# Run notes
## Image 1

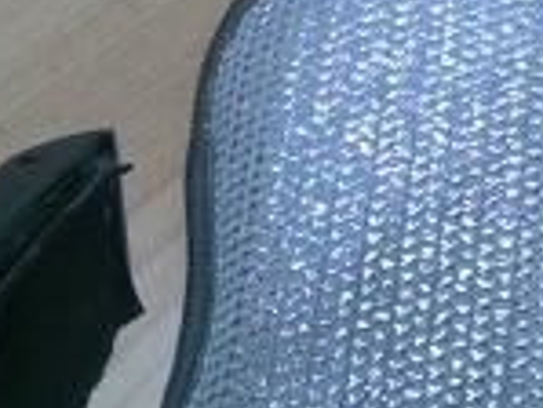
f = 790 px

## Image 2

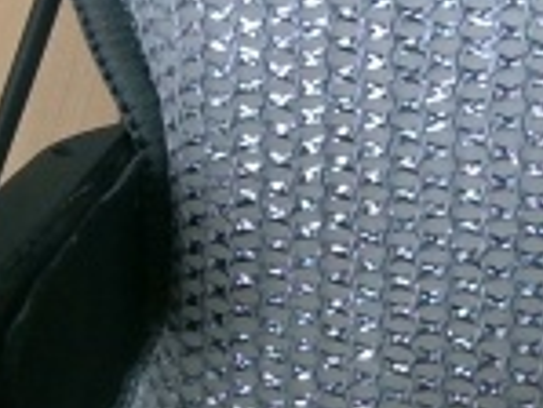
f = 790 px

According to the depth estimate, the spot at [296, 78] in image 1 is 15.8 centimetres from the camera.
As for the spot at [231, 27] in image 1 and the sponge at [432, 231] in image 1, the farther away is the spot at [231, 27] in image 1.
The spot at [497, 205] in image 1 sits 14.3 centimetres from the camera.
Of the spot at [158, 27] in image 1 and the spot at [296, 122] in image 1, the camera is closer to the spot at [296, 122] in image 1.
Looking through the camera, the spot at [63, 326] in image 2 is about 7.4 centimetres away.
